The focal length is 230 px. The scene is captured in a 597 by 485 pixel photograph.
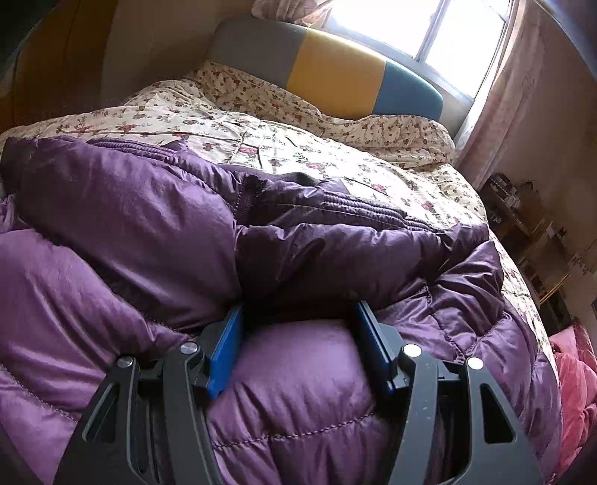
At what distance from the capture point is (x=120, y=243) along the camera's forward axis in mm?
81

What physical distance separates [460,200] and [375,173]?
2.023 ft

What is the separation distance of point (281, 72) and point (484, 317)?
0.990m

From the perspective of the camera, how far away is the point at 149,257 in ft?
0.285

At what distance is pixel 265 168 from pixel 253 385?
242 mm

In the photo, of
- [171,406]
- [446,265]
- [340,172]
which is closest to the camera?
[171,406]

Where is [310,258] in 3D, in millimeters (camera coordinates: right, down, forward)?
(6, 3, 105)

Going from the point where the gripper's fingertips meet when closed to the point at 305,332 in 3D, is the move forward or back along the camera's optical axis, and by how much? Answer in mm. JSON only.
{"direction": "back", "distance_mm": 28}

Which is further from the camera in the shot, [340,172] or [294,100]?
[294,100]

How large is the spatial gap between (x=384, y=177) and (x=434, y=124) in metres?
0.859

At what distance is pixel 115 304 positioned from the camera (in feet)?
0.231

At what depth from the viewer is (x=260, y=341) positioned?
9.7 centimetres

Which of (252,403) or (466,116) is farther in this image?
(466,116)

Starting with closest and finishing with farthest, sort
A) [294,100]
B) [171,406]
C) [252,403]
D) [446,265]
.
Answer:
[171,406], [252,403], [446,265], [294,100]

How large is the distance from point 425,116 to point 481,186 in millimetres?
695

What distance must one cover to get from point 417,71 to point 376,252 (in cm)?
146.6

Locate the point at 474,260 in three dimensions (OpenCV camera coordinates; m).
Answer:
(0.132, 0.007, 0.133)

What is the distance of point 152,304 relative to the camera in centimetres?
8.4

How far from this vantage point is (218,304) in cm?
10.2

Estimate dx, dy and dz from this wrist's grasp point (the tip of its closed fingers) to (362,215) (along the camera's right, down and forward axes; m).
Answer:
(0.040, -0.060, 0.013)

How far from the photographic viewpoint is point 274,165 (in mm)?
275

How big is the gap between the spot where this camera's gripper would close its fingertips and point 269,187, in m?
0.078

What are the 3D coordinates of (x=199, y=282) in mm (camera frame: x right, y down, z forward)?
(-45, 14, 97)

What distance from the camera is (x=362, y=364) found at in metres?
0.083

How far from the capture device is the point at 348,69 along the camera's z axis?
28.27 inches

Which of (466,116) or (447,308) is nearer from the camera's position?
(447,308)

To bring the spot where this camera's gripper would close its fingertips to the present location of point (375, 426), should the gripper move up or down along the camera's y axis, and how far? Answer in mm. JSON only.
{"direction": "down", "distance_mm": 24}
